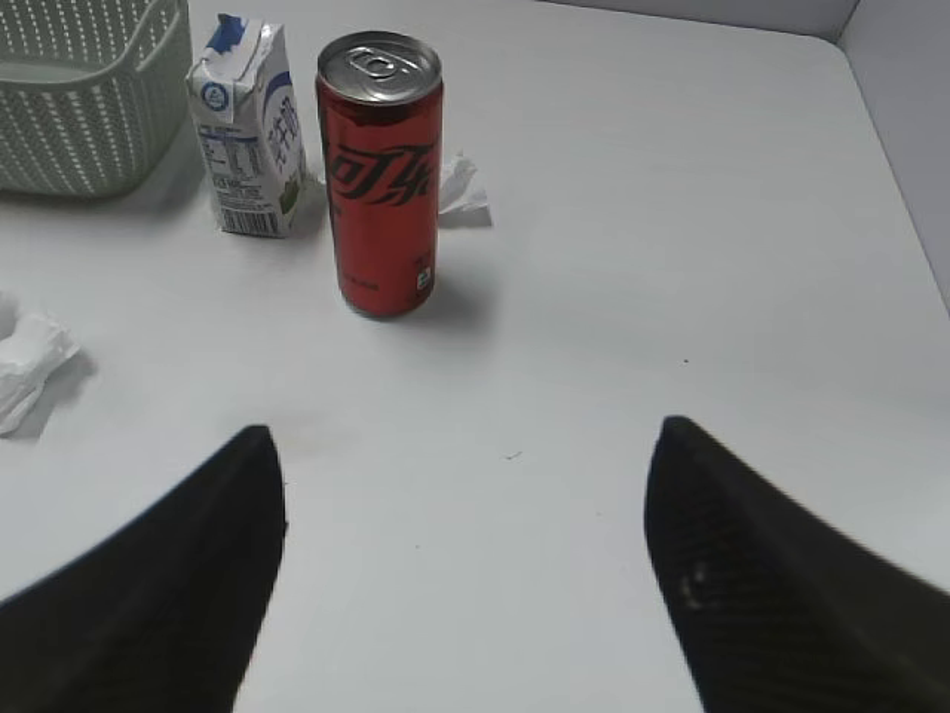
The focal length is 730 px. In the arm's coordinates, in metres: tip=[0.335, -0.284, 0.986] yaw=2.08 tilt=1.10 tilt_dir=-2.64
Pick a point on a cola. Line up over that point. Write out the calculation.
Cola: at (383, 174)
Where the gripper would land: below the picture
Offset right in the picture: about -0.032 m
Offset up in the picture: about 0.203 m
Picture right, in the arm's axes = (cos(yaw), sin(yaw)) = (cos(2.08), sin(2.08)) = (-0.487, 0.873)
Picture up, in the arm's axes = (-sin(yaw), cos(yaw)) = (-0.873, -0.487)
Move = offset right * picture right + offset up * picture up = -0.032 * (-0.487, 0.873) + 0.203 * (-0.873, -0.487) = (-0.162, -0.127) m
Target = tip + move = (0.335, -0.284) + (-0.162, -0.127) = (0.173, -0.411) m
Distance to move = sqrt((-0.162)^2 + (-0.127)^2) = 0.206 m
Lined up already (within 0.02 m)? 0.206 >= 0.02, so no
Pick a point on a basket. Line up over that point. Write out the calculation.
Basket: at (82, 92)
Where the gripper would land: below the picture
Offset right in the picture: about -0.187 m
Offset up in the picture: about 0.269 m
Picture right, in the arm's axes = (cos(yaw), sin(yaw)) = (cos(2.08), sin(2.08)) = (-0.487, 0.873)
Picture up, in the arm's axes = (-sin(yaw), cos(yaw)) = (-0.873, -0.487)
Move = offset right * picture right + offset up * picture up = -0.187 * (-0.487, 0.873) + 0.269 * (-0.873, -0.487) = (-0.144, -0.294) m
Target = tip + move = (0.335, -0.284) + (-0.144, -0.294) = (0.191, -0.578) m
Distance to move = sqrt((-0.144)^2 + (-0.294)^2) = 0.327 m
Lined up already (within 0.02 m)? 0.327 >= 0.02, so no
